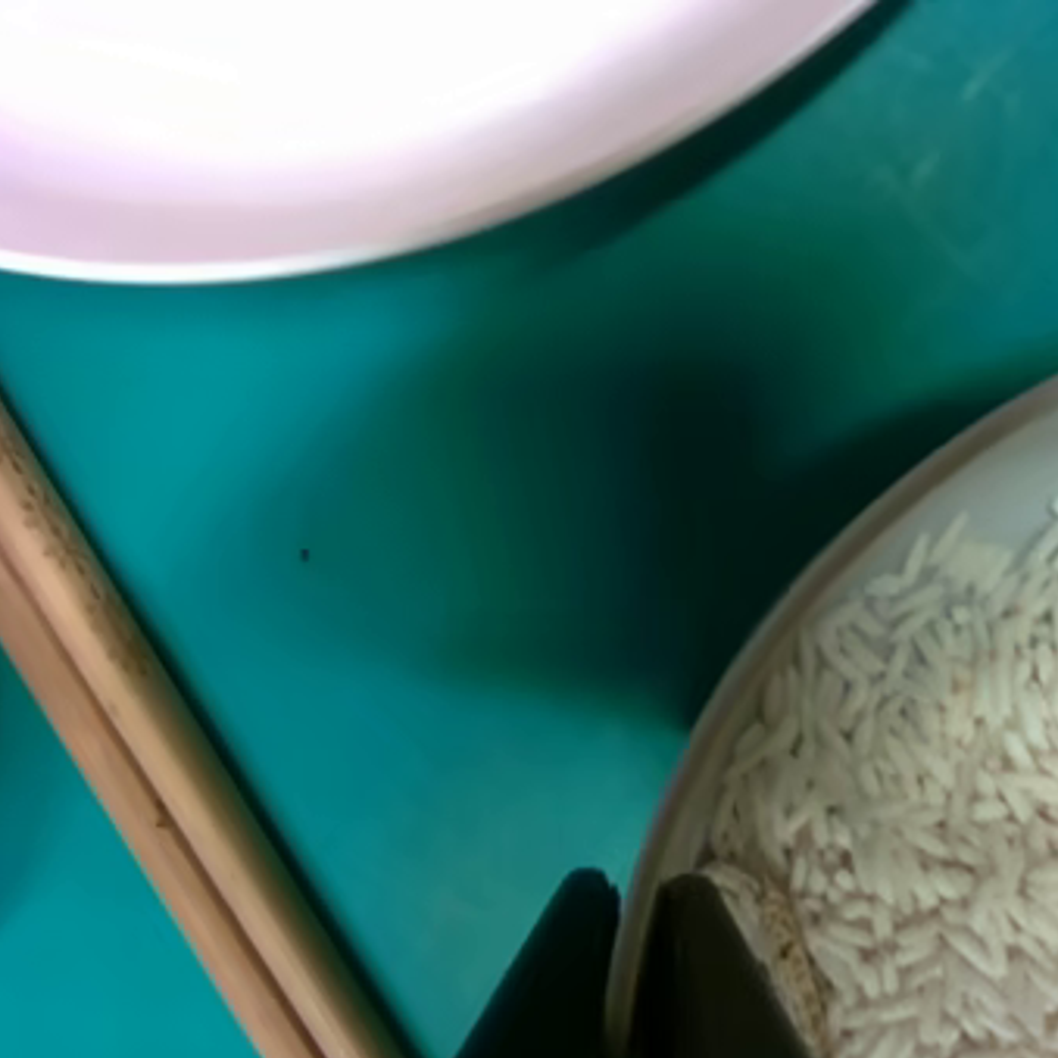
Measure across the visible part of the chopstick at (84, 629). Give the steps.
Physical size ≈ 1.4 cm
Edges: (20, 670), (123, 605)
Apparent size = sqrt((123 - 20)^2 + (670 - 605)^2) = 122 px
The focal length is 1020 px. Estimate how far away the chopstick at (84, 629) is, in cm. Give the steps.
Depth = focal length * physical size / apparent size = 1020 * 1.4 / 122 = 11.7 cm
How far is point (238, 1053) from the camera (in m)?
0.134
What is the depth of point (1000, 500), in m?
0.102
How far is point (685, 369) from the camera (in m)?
0.109
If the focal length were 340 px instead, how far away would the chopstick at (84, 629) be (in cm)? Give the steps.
Depth = focal length * physical size / apparent size = 340 * 1.4 / 122 = 3.9 cm
